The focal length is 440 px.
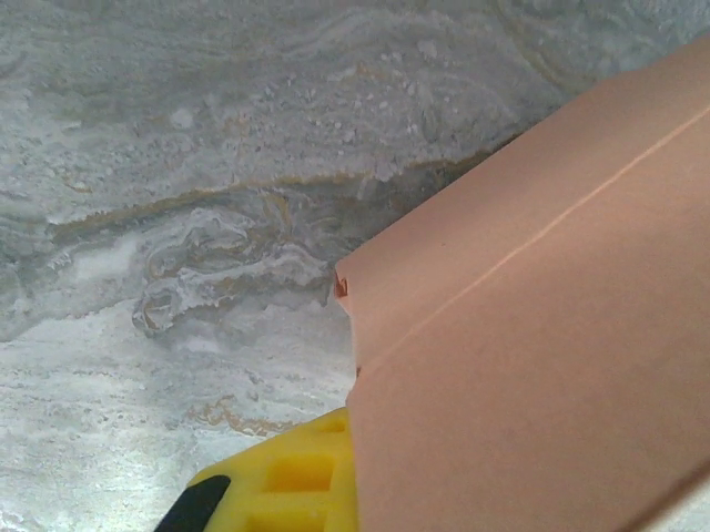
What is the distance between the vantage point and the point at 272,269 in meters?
0.225

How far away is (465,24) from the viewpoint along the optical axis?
21.1 cm

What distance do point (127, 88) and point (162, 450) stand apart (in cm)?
19.0

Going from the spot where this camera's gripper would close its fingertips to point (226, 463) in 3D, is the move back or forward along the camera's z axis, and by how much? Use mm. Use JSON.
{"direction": "back", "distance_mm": 27}

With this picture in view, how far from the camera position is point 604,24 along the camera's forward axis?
213 mm

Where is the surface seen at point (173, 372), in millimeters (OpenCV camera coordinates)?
(-99, 57, 230)

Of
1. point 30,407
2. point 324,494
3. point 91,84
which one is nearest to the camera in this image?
point 324,494

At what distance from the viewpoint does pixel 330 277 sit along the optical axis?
22.6cm

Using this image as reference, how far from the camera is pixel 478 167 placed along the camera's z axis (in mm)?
204

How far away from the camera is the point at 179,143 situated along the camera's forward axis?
21.5 cm

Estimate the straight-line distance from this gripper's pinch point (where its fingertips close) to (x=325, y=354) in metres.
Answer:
0.140

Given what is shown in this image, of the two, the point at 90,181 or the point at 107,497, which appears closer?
the point at 90,181

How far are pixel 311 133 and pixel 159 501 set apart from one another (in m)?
0.217

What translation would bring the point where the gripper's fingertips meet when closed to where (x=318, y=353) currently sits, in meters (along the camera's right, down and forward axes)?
(-0.023, 0.011, 0.138)

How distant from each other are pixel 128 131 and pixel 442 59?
0.521 ft

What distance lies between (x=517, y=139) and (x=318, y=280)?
12.0 centimetres

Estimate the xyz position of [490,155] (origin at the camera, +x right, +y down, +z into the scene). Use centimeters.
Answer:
(6.6, -5.6, 22.0)

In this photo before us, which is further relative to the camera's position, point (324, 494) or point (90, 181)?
point (90, 181)

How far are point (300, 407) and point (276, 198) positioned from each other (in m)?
0.112

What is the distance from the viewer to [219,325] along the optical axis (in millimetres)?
228

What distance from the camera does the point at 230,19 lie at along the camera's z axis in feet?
0.681

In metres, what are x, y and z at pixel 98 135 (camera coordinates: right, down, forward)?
(-0.130, -0.065, 0.213)

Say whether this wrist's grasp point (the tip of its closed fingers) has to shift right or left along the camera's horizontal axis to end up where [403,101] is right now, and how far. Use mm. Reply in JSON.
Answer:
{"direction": "right", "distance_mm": 20}

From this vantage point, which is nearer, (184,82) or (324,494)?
(324,494)

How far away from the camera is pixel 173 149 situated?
8.46 inches

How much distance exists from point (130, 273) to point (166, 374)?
57 mm

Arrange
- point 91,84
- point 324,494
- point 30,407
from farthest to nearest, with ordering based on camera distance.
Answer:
1. point 30,407
2. point 91,84
3. point 324,494
